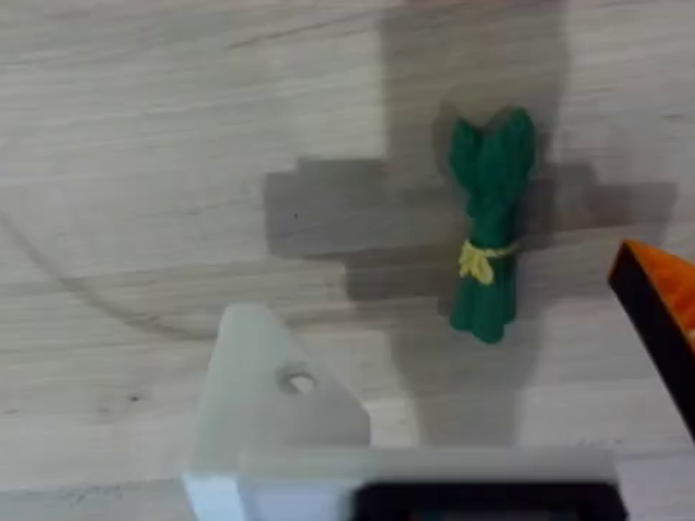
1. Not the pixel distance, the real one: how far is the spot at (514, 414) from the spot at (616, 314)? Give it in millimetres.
73 mm
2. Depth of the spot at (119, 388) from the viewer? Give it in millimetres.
269 mm
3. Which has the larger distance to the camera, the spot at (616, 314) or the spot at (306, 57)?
The spot at (616, 314)
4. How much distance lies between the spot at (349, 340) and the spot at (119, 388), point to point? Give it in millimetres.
119 mm
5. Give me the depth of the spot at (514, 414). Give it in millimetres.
275 mm
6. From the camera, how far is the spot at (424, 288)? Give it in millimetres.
246 mm
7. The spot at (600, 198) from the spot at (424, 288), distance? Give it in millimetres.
87 mm
